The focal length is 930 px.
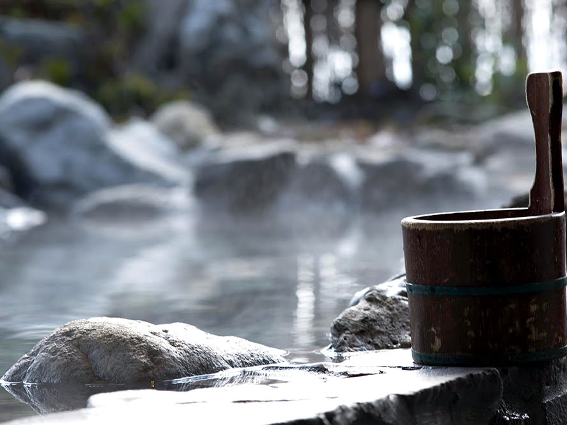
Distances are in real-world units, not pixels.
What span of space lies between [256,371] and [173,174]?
1023 centimetres

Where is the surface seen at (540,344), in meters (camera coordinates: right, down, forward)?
(0.59, 0.30, 2.10)

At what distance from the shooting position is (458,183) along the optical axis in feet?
33.2

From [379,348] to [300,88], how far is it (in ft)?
55.9

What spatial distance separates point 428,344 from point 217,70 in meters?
15.5

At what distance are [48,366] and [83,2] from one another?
54.1 feet

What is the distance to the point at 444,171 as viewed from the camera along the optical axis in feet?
33.7

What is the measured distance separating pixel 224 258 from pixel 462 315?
4.39 meters

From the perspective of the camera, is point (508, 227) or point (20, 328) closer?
point (508, 227)

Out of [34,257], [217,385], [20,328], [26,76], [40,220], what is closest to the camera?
[217,385]

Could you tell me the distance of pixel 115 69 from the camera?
1771cm

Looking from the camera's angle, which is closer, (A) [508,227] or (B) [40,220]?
(A) [508,227]

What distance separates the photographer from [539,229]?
6.73 ft

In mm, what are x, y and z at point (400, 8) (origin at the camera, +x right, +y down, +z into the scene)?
(2354, -4121, 18630)

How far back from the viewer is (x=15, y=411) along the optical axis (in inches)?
86.8

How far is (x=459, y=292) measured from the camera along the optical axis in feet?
6.71

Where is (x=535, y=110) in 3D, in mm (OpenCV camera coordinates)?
(623, -252, 2278)

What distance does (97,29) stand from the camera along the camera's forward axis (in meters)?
18.0

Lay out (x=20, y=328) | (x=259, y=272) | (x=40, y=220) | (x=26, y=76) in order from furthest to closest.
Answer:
(x=26, y=76) > (x=40, y=220) > (x=259, y=272) > (x=20, y=328)

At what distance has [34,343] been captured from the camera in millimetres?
3315

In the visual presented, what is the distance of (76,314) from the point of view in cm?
406

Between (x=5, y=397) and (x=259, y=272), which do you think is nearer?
(x=5, y=397)

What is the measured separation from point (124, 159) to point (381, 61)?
26.7ft
